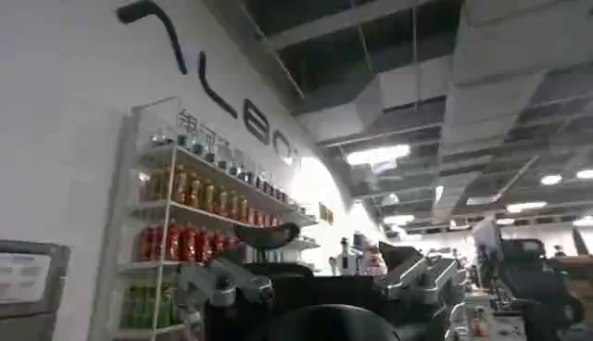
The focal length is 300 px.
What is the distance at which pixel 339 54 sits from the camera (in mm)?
1044

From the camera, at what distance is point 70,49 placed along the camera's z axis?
422 mm

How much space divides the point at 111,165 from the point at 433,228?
1504 millimetres

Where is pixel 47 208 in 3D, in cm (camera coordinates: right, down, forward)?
(-27.8, 4.6, 34.5)

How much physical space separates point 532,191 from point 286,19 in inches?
53.73

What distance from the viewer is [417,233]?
152.3cm

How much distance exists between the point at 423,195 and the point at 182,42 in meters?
1.32

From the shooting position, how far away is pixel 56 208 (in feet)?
1.15

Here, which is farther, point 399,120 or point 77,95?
point 399,120

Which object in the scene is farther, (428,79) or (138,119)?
(428,79)

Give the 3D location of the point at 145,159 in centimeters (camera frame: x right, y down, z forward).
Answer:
(-20.9, -1.4, 43.8)

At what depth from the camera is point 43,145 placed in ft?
1.18

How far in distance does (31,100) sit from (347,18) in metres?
0.75

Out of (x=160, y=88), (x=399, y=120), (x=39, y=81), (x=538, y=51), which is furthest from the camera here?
(x=399, y=120)

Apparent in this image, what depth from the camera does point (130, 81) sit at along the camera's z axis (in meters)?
0.50

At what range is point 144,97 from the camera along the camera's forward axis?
0.51m

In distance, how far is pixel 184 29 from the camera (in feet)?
2.15

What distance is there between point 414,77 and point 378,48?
0.16 m

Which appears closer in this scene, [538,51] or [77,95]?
[77,95]

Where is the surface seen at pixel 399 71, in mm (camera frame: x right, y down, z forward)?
(377, -327, 1005)

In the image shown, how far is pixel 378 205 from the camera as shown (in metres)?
1.58

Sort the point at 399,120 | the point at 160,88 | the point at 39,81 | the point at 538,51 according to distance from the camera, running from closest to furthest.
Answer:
the point at 39,81 < the point at 160,88 < the point at 538,51 < the point at 399,120

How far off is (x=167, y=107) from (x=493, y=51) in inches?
36.76
